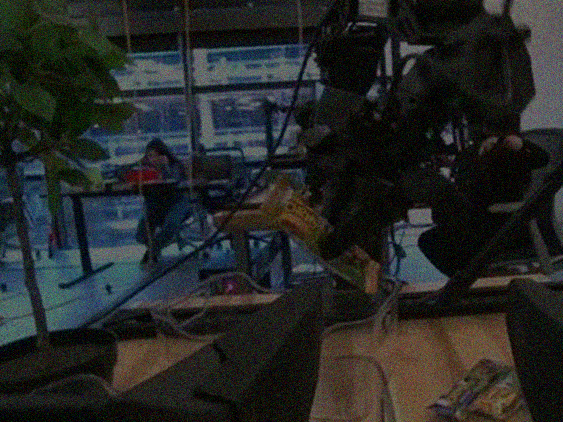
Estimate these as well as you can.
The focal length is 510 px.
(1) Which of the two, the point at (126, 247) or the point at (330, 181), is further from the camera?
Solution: the point at (126, 247)
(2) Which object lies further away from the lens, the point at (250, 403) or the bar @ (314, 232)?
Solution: the bar @ (314, 232)
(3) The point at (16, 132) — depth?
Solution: 472 millimeters
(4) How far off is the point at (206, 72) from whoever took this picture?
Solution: 4158 millimeters
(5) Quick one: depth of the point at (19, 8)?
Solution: 462 millimeters
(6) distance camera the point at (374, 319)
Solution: 506 millimeters
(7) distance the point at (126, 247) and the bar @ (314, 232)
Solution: 4164 millimeters
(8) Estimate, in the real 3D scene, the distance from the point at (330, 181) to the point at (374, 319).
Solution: 154 millimeters
